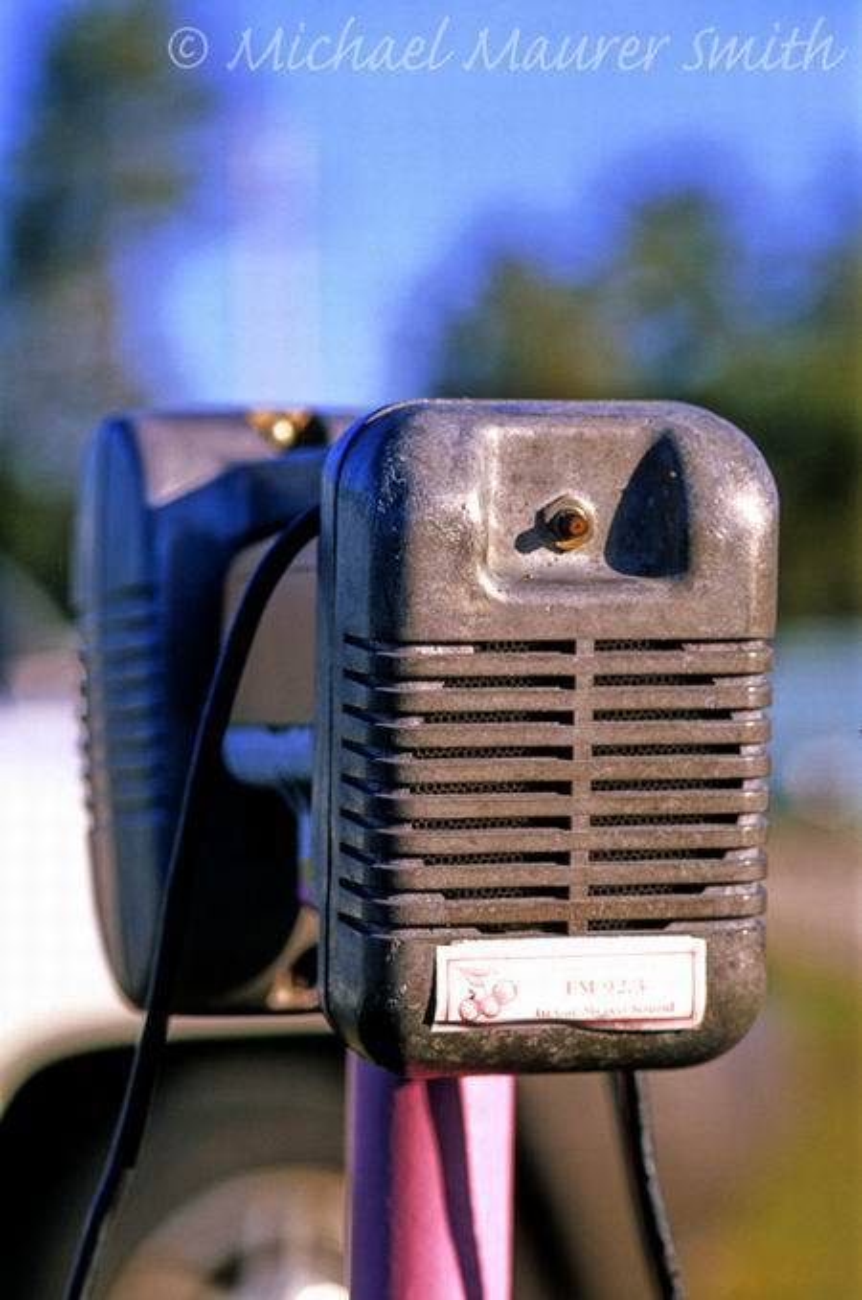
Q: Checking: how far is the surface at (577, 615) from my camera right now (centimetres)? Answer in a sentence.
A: Measured from the camera, the surface at (577, 615) is 99.6 cm away.
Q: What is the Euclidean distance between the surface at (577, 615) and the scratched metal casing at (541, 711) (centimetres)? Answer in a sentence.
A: The actual distance between the surface at (577, 615) and the scratched metal casing at (541, 711) is close to 2.9 cm.
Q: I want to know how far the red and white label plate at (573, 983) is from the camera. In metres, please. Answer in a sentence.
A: From the lens, the red and white label plate at (573, 983) is about 1.000 m away.
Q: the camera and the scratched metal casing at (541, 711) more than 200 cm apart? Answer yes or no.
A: no
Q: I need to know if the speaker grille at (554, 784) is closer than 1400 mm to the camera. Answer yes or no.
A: yes
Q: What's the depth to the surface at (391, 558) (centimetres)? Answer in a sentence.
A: The surface at (391, 558) is at a depth of 99.0 cm.
